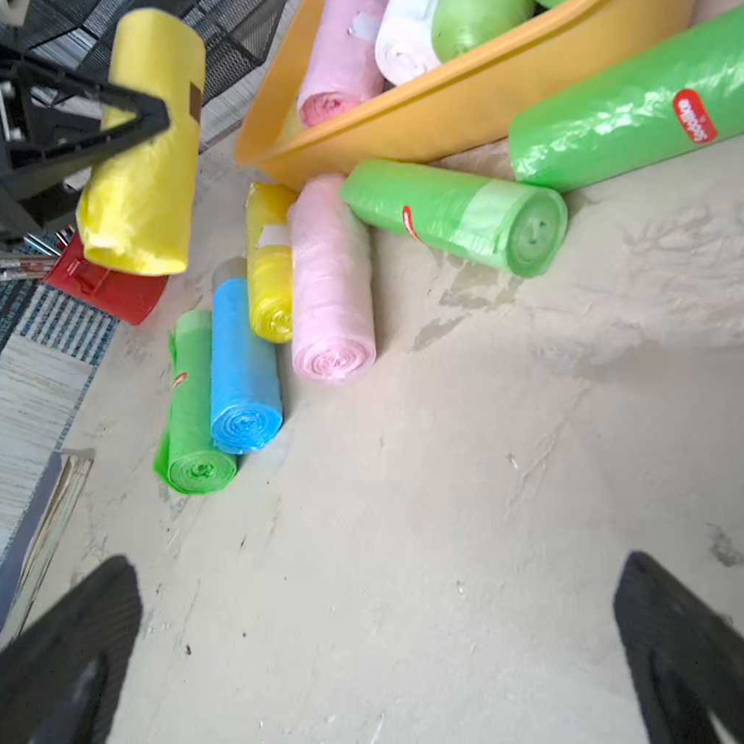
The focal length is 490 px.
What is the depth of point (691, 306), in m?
0.196
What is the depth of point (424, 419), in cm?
26.2
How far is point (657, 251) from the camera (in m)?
0.216
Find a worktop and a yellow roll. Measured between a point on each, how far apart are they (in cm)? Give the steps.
Worktop: pixel (517, 442), depth ≈ 22.0 cm
Yellow roll: pixel (141, 176), depth ≈ 25.9 cm
Gap in the image plane ≈ 22.1 cm
Depth gap = 25.9 - 22.0 = 3.9 cm
Distance = √(gap in the image plane² + depth gap²) = √(22.1² + 3.9²) = 22.4 cm
